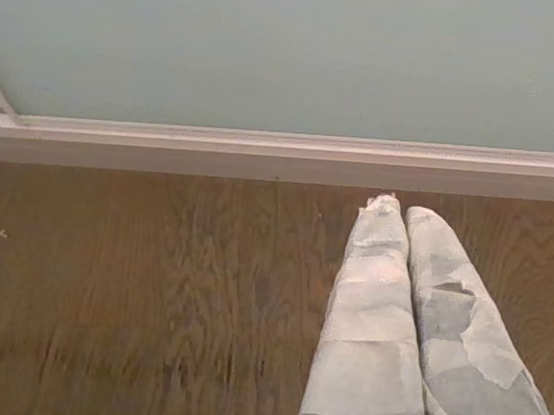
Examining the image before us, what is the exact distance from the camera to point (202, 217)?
0.830 m

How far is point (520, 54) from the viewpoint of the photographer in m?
0.615

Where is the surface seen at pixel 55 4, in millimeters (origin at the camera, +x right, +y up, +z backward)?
(-218, 201, -647)

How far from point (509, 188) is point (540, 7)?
0.990 feet

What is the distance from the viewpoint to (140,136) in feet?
2.685

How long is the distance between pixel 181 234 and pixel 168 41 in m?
0.257

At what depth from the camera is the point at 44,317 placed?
77.3cm

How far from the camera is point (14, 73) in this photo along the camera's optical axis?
2.469 feet

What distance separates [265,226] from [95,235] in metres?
0.223

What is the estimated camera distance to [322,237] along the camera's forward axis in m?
0.807

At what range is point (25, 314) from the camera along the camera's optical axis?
30.54 inches

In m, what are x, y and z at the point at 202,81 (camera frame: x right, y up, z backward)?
(-0.082, 0.143, -0.720)

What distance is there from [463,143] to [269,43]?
278 mm

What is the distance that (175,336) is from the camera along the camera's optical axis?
752mm

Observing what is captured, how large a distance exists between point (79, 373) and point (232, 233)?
25.3 cm

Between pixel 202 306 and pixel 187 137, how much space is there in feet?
0.724

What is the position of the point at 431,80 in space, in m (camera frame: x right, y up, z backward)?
(0.171, 0.140, -0.664)

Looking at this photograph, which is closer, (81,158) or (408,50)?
(408,50)

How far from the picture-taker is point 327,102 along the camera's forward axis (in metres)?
0.723
